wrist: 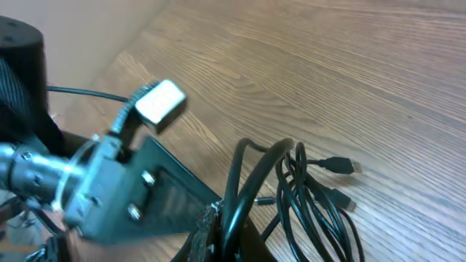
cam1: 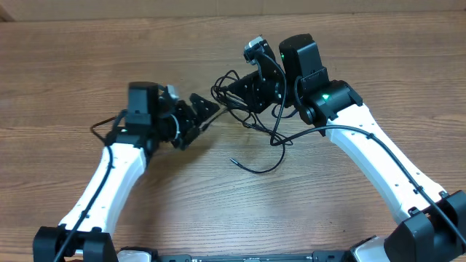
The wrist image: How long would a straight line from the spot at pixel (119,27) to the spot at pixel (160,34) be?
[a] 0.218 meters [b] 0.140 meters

[b] 0.140 meters

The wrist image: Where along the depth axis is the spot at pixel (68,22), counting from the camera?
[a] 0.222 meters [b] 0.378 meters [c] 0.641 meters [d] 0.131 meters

[c] 0.641 meters

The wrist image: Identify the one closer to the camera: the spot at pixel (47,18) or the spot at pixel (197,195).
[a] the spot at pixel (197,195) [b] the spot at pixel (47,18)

[a] the spot at pixel (197,195)

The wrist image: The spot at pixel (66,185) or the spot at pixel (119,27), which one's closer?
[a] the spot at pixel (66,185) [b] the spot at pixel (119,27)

[a] the spot at pixel (66,185)

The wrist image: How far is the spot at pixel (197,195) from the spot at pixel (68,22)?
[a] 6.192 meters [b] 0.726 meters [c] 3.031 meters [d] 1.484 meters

[b] 0.726 meters

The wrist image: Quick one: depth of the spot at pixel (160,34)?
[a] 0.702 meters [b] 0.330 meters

[a] 0.702 meters

